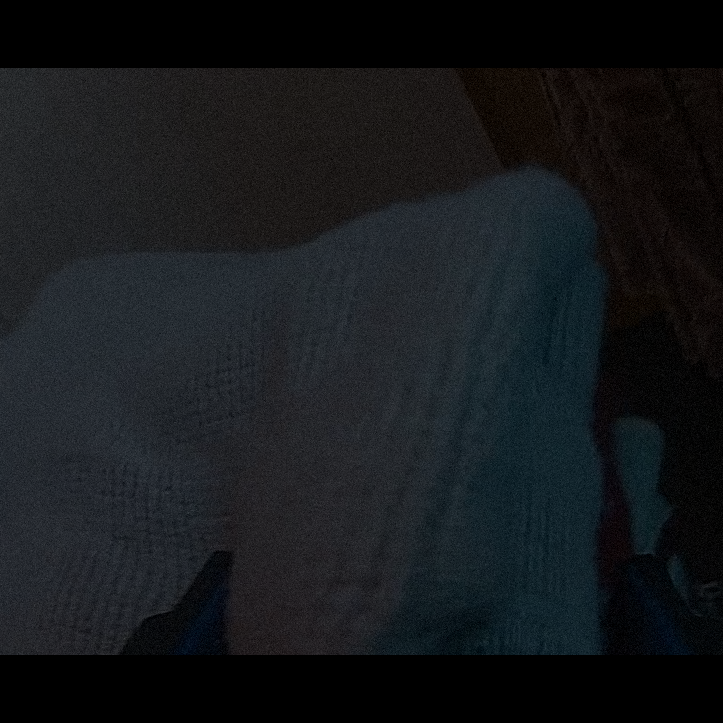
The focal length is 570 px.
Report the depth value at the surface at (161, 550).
About 11.8 centimetres
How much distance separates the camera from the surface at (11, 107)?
About 94.3 centimetres
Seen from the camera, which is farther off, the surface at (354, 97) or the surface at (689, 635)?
The surface at (354, 97)
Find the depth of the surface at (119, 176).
About 109.2 centimetres
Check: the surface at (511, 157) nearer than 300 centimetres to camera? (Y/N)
Y
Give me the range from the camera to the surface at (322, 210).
About 123.1 centimetres
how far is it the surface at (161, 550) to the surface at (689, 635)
About 10.7 centimetres
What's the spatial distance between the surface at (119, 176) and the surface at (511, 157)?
About 83.6 centimetres
